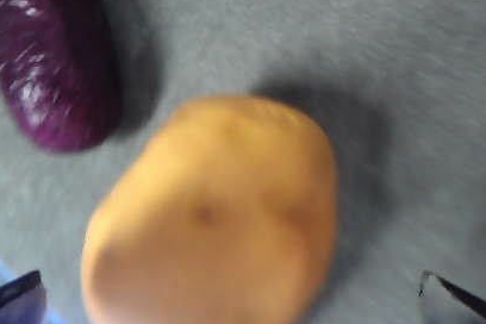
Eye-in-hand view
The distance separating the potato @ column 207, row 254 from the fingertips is 0.011 metres.
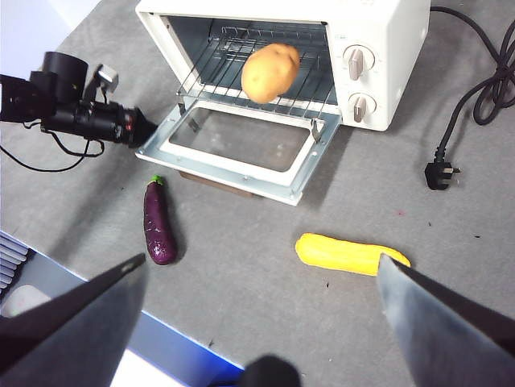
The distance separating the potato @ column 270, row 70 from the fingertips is 0.371 metres.
